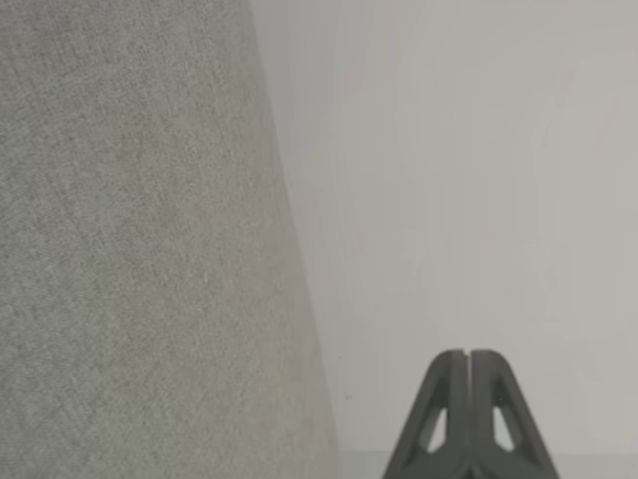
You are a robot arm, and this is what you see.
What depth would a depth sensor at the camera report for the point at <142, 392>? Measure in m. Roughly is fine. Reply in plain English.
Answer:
Around 0.24 meters.
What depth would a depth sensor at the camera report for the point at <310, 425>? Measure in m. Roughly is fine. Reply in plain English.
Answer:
Around 0.43 meters.
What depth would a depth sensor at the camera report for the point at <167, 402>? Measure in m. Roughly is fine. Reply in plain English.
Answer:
Around 0.25 meters.
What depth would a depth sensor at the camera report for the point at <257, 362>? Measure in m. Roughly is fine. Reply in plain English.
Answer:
Around 0.34 meters.
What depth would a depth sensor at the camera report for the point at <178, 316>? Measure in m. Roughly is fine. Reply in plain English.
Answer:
Around 0.26 meters.
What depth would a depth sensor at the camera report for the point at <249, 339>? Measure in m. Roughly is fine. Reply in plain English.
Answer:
Around 0.33 meters.
